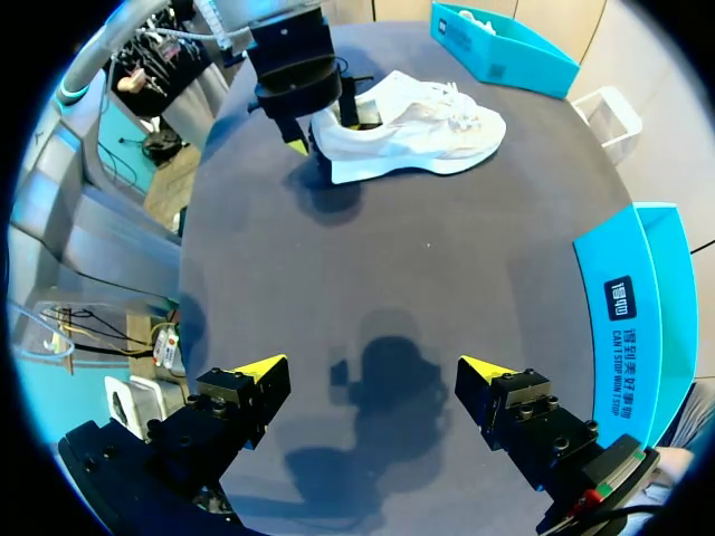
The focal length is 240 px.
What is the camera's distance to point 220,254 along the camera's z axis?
0.999 ft

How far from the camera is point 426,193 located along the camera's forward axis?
0.988 feet

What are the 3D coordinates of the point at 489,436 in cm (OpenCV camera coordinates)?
(4.7, 6.6, 7.0)

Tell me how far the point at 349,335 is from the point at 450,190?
0.770 feet

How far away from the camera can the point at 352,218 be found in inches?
11.81

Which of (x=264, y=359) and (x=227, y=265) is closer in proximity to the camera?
(x=264, y=359)

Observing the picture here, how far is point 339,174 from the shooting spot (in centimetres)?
29.5

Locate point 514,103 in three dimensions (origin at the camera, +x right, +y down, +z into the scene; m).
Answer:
(0.310, -0.377, 0.343)

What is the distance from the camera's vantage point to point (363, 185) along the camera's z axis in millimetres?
310

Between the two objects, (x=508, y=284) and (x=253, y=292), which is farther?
(x=253, y=292)

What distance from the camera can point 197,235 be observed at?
12.48 inches

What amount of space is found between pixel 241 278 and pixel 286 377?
0.777ft

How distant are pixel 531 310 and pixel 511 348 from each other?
58 millimetres

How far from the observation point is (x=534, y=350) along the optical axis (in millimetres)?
244

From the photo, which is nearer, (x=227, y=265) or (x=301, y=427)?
(x=301, y=427)

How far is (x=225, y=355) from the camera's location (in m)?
0.27

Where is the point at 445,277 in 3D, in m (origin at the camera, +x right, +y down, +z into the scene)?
(0.087, 0.003, 0.275)

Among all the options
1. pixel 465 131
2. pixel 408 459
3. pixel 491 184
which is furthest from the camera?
pixel 491 184

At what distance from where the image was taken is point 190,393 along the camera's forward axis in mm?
257

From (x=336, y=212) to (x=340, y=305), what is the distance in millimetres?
123

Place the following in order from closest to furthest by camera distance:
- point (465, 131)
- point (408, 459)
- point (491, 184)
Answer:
1. point (408, 459)
2. point (465, 131)
3. point (491, 184)

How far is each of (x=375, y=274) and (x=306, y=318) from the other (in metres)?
0.10

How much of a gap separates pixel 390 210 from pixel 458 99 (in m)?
0.19
